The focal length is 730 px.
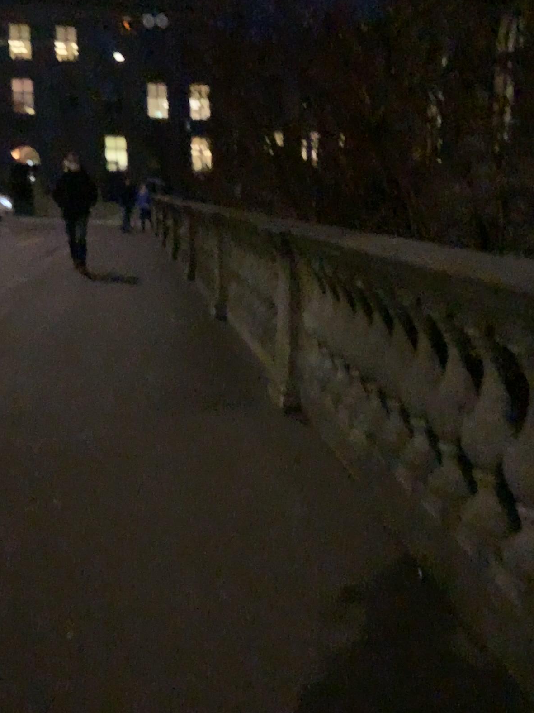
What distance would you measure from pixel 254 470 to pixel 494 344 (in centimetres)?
168

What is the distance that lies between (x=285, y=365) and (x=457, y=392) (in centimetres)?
217

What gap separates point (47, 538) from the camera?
2.88 m

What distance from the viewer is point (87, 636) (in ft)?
7.37

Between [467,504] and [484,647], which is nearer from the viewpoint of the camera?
[484,647]

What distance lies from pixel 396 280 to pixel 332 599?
1.10 meters

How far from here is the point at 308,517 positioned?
298 cm

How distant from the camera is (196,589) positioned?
2494mm

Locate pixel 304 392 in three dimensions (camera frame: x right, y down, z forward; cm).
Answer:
(22, 20, 415)

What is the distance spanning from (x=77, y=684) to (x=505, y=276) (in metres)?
1.59

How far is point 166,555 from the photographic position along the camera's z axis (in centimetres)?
273

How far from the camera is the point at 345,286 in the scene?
11.2ft

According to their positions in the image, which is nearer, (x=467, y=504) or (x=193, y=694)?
(x=193, y=694)

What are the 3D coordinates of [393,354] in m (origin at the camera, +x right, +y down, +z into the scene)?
(0.52, -0.01, 2.96)

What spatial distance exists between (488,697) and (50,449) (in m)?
2.60

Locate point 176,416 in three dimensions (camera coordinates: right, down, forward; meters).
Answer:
(-0.53, 0.35, 4.31)

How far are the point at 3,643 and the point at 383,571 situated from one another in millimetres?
1230

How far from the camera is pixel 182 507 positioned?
312cm

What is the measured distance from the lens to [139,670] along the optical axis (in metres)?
2.08

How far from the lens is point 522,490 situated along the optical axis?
6.69 ft
